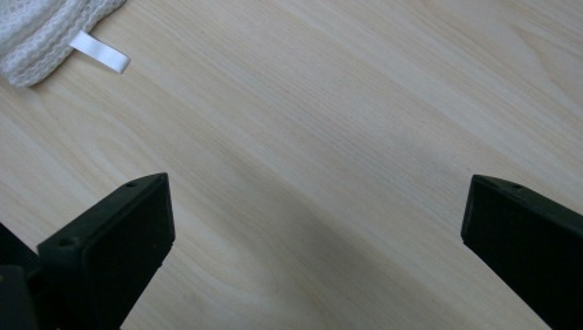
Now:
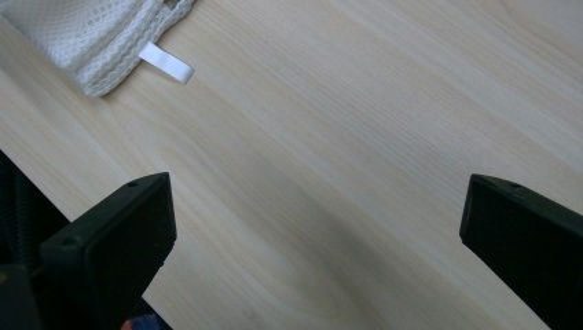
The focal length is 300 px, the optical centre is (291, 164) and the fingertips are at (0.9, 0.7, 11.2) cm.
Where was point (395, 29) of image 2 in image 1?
[325, 19]
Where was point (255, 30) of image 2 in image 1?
[191, 21]
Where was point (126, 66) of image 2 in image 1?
[56, 55]
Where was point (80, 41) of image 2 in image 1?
[1, 28]
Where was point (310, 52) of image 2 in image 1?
[245, 41]
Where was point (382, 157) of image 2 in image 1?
[316, 138]
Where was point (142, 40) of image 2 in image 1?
[73, 29]
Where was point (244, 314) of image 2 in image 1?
[184, 298]
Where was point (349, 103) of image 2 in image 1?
[284, 88]
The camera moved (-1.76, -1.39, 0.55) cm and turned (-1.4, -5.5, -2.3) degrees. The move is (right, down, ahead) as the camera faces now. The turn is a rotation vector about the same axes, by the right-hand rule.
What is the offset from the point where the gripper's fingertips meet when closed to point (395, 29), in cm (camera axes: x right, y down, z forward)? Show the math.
In image 1: (325, 19)
Lens distortion: small
Corrected for the turn = (325, 19) rotated by (1.4, 5.5, 2.3) degrees = (361, 9)
Shift in x = 361 − 395 = -34 px
Pixels from centre = 361 − 291 = 70 px
Depth = (focal length × move right − pixels from centre × move ahead) / shift = (300 × (-1.76) − 70 × 0.55) / (-34) = (-528 − 38.5) / (-34) = -566.5 / (-34) = 16.7 cm
Right of the camera = (x − centre x) × depth / focal length = (395 − 291) × 16.7 / 300 = 5.8 cm
Down from the camera = (y − centre y) × depth / focal length = (29 − 164) × 16.7 / 300 = -7.5 cm
Offset = (right, down, depth) − fingertips = (5.8, -7.5, 16.7) − (0.9, 0.7, 11.2) = (4.9, -8.2, 5.5) cm
Between the fingers? no
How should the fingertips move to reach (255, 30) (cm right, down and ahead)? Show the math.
In image 1: (191, 21)
Lens distortion: small
Corrected for the turn = (191, 21) rotated by (1.4, 5.5, 2.3) degrees = (227, 12)
Shift in x = 227 − 255 = -28 px
Pixels from centre = 227 − 291 = -64 px
Depth = (focal length × move right − pixels from centre × move ahead) / shift = (300 × (-1.76) − (-64) × 0.55) / (-28) = (-528 − (-35.2)) / (-28) = -492.8 / (-28) = 17.6 cm
Right of the camera = (x − centre x) × depth / focal length = (255 − 291) × 17.6 / 300 = -2.1 cm
Down from the camera = (y − centre y) × depth / focal length = (30 − 164) × 17.6 / 300 = -7.9 cm
Offset = (right, down, depth) − fingertips = (-2.1, -7.9, 17.6) − (0.9, 0.7, 11.2) = (-3.0, -8.6, 6.4) cm
Between the fingers? no
